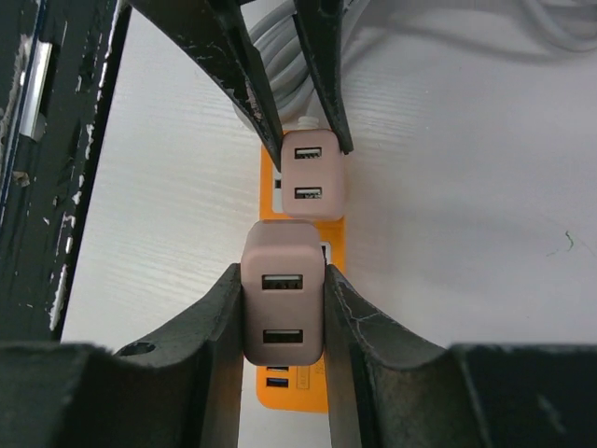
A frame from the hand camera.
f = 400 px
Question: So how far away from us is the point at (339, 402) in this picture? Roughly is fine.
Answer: 9 cm

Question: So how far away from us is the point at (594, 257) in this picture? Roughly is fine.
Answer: 23 cm

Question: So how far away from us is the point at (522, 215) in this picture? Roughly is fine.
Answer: 24 cm

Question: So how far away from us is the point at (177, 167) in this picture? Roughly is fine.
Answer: 27 cm

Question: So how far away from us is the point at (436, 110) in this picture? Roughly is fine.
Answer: 25 cm

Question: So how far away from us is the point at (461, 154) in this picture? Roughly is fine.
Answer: 25 cm

